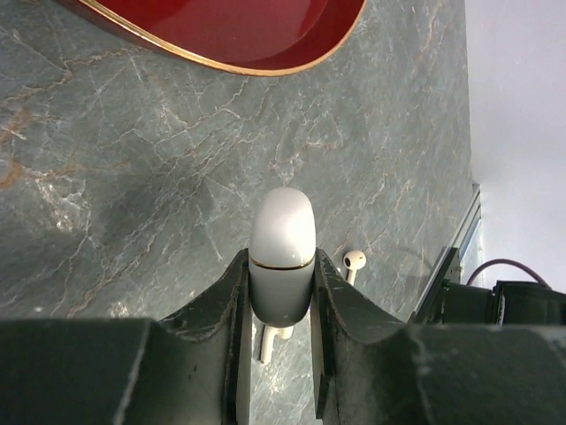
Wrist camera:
How far away does the point at 344,304 sit from the point where this was shot, in centimetres? Just the number.
9.0
What distance is the point at 159,330 from the camera at, in centimetres? Just the number.
4.1
What's the distance between the point at 146,291 and the point at 151,254, in centimetres? Just the number.
1.6
In this picture, how far from the camera is the point at 151,254, in centimetres? Just the number.
14.9
Estimate the camera's range to the point at 146,291. (in centimetres) Just the number.
14.7
What's the straight distance from the point at 344,304 over to the point at 356,280, in centimetres? Just the number.
21.6
